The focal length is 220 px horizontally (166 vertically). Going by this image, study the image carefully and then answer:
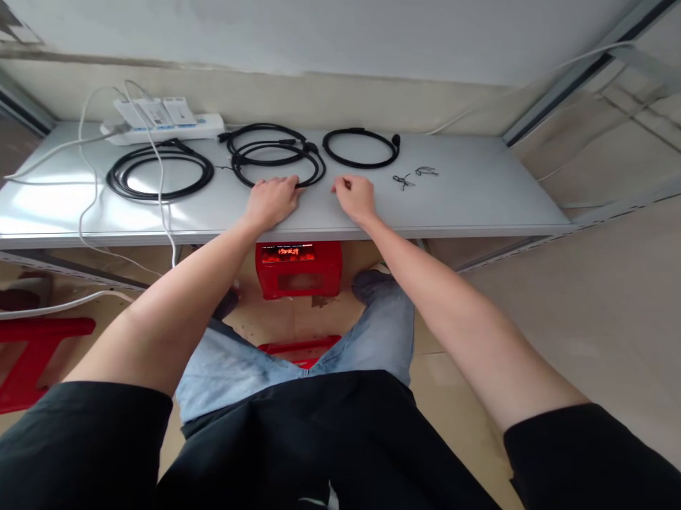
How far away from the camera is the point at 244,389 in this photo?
427mm

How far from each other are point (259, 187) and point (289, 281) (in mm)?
742

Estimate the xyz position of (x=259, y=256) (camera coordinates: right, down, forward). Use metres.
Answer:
(-0.248, 0.004, 0.674)

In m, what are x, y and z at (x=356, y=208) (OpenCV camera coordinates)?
(0.025, -0.102, 0.372)

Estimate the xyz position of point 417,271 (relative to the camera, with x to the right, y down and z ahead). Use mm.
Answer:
(92, 26, 274)

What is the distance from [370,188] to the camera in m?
0.39

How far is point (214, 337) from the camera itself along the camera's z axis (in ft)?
1.64

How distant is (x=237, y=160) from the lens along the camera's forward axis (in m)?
0.43

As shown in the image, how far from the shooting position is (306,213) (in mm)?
423

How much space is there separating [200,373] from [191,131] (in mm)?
659

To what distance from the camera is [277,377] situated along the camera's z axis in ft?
1.55

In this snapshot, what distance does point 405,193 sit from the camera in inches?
18.80

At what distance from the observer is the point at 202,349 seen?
465 mm

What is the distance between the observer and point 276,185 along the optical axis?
1.226ft

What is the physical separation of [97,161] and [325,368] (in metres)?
0.73
